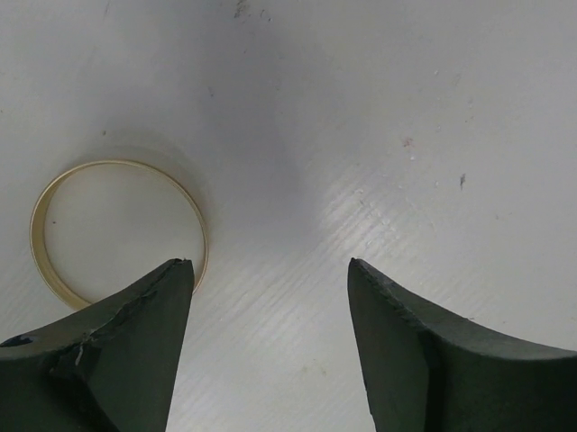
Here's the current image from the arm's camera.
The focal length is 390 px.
the surface at <157, 130> to the surface at <427, 84> dist (cm) = 12.8
line length the surface at <158, 213> to the surface at <98, 132> (cm) = 4.7
the surface at <158, 213> camera distance (cm) = 19.4
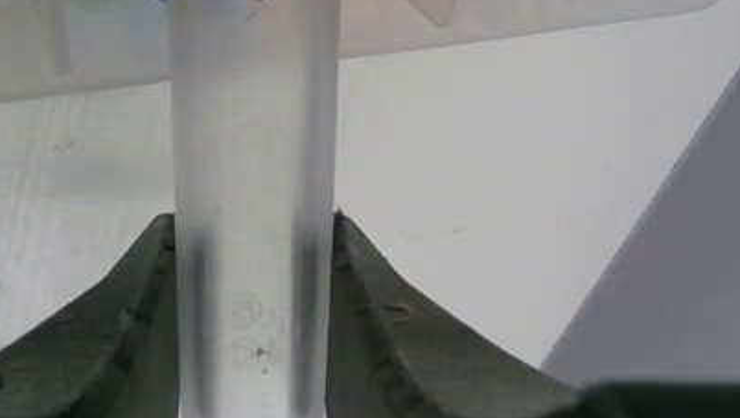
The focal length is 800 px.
the surface at <267, 396> to the surface at <442, 177> dist (cm) = 14.9
line length the surface at <457, 247> to the surface at <293, 369> (cm) = 17.4
the surface at <696, 249> camera distance (cm) = 40.8
